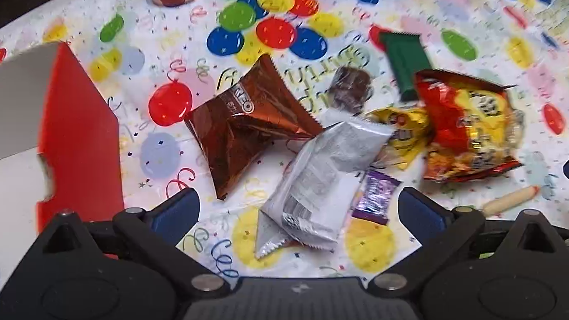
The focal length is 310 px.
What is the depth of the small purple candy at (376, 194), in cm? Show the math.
Actual size ≈ 3.9 cm
Opposite edges: (368, 221), (383, 173)
Size in the image = √((383 - 368)² + (221 - 173)²) = 50 px
Depth = focal length · actual size / size in the image = 310 · 3.9 / 50 = 24.2 cm
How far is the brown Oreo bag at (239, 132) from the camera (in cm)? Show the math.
Actual size ≈ 8.0 cm
Opposite edges: (205, 158), (292, 93)
Size in the image = √((292 - 205)² + (158 - 93)²) = 109 px
Depth = focal length · actual size / size in the image = 310 · 8.0 / 109 = 22.8 cm
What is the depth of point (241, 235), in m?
0.216
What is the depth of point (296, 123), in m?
0.216
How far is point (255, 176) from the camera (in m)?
0.241
